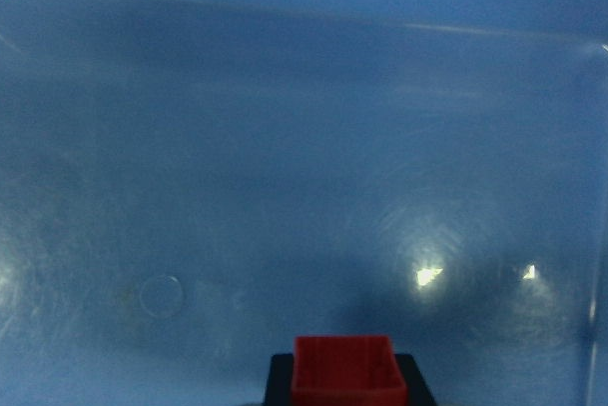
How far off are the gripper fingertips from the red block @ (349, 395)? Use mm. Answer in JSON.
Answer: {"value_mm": 33}
